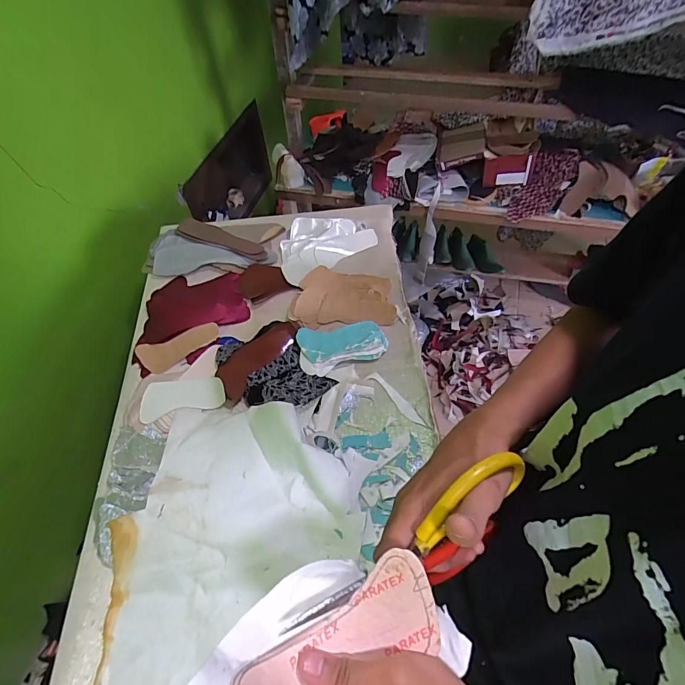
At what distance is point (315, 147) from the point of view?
136.4 cm

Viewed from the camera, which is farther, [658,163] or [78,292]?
[658,163]

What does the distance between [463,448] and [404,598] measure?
0.379 feet

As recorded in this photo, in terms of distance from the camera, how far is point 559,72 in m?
1.160

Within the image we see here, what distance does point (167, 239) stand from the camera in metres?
0.984

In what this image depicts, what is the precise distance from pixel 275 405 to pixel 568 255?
1514 millimetres

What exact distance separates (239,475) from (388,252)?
0.625m

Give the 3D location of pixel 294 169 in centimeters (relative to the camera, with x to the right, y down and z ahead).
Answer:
(-15.3, -55.1, 128.5)

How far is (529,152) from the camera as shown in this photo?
119.2 cm

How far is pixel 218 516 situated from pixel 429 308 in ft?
4.584

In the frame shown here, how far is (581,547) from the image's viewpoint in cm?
24.5

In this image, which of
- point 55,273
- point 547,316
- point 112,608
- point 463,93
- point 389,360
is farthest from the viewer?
point 547,316

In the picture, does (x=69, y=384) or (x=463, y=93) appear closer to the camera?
(x=69, y=384)

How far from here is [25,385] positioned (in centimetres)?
106.9

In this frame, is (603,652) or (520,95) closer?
(603,652)

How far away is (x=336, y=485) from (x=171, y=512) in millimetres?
262

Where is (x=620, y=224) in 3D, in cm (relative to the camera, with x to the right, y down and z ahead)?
(82.1, -34.9, 119.0)

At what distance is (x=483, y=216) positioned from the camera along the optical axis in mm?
1284

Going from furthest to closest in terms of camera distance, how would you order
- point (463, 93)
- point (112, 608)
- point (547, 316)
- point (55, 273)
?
point (547, 316), point (463, 93), point (55, 273), point (112, 608)

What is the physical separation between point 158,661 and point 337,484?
337 millimetres

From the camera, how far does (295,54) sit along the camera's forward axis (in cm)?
108.3

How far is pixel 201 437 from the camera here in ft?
2.411

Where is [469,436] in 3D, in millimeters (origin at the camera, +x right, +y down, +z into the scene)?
(104, 77, 329)
